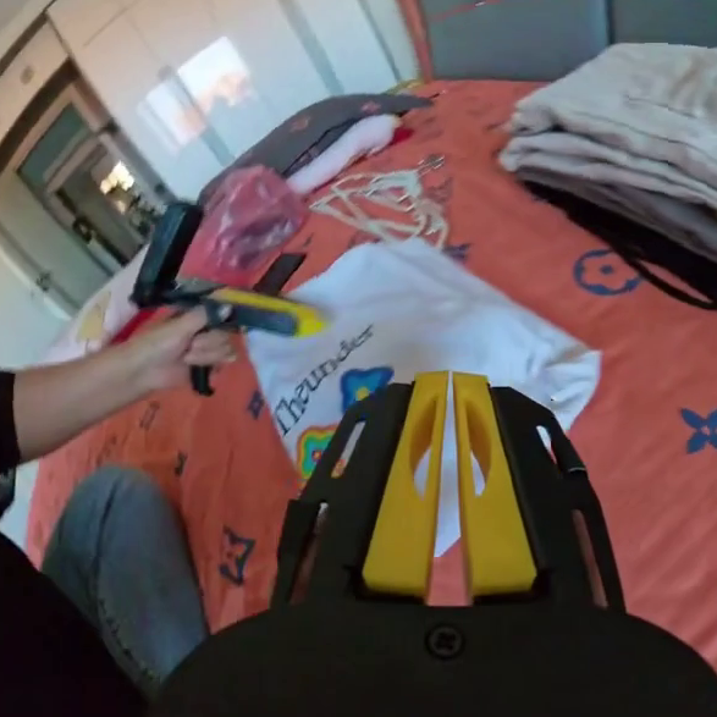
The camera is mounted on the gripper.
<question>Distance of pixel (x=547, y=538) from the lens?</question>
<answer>Approx. 5.6 centimeters.</answer>
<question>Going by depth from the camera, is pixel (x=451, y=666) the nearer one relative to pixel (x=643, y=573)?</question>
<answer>Yes.</answer>
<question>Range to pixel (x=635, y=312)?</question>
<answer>Approx. 27.2 centimeters.</answer>
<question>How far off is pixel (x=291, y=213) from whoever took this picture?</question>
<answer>Approx. 77.2 centimeters.</answer>
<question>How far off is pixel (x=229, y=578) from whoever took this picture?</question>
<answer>Approx. 34.0 centimeters.</answer>
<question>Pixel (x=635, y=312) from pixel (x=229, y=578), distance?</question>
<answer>Approx. 53.5 centimeters.</answer>
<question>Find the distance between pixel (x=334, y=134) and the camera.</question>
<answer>Approx. 87.3 centimeters.</answer>
